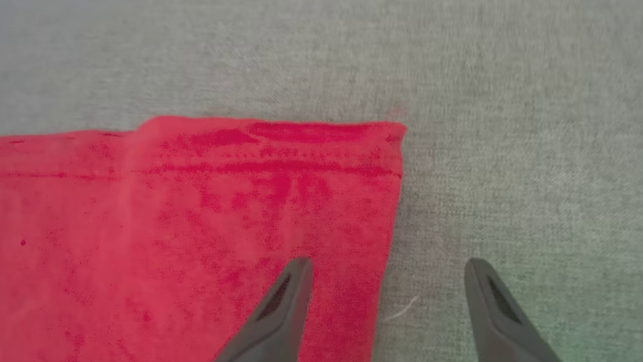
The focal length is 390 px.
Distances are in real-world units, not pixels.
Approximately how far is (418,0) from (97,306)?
0.17m

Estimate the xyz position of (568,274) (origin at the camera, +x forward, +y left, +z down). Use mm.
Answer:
(114, -79, 30)

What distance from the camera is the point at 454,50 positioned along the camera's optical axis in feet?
0.50

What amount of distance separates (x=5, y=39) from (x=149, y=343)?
180 mm

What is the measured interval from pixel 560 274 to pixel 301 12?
5.89 inches

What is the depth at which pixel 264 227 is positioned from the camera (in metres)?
0.14

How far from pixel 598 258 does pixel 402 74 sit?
9.7cm

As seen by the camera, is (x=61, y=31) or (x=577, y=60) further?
(x=61, y=31)

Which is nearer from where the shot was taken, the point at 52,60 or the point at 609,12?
the point at 609,12

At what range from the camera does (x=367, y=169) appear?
13.5cm

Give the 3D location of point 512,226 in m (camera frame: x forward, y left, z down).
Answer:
(0.123, -0.064, 0.015)

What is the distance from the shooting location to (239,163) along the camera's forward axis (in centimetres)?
14.6

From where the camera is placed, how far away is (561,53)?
14.2 centimetres

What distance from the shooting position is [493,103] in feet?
0.46

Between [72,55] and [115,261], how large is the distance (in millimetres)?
110

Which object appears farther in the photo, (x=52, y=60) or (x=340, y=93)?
(x=52, y=60)

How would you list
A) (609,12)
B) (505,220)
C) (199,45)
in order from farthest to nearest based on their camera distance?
(199,45) → (609,12) → (505,220)

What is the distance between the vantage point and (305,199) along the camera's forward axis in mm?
137

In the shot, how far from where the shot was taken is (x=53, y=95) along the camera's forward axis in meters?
0.19

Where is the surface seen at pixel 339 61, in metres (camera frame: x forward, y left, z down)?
(0.163, -0.008, -0.049)

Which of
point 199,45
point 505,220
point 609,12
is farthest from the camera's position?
point 199,45

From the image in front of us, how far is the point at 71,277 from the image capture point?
0.15m

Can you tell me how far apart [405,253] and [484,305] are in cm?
4.5
